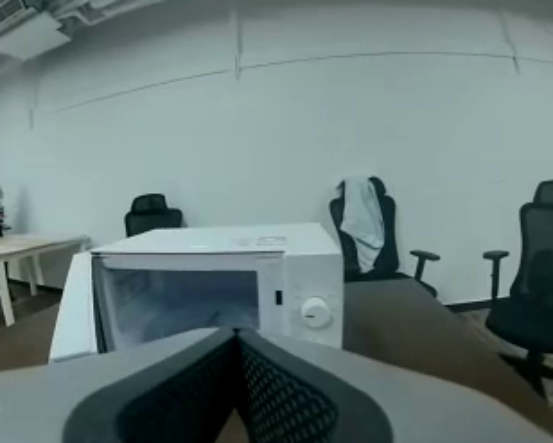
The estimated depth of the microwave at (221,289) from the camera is 0.680 metres.
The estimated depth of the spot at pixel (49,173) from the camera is 2.327 metres.
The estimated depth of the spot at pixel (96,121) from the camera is 2.205 metres.
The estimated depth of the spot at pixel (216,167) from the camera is 2.117 metres.
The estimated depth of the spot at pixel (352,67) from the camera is 1.912 metres.
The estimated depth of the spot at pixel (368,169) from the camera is 1.988 metres.
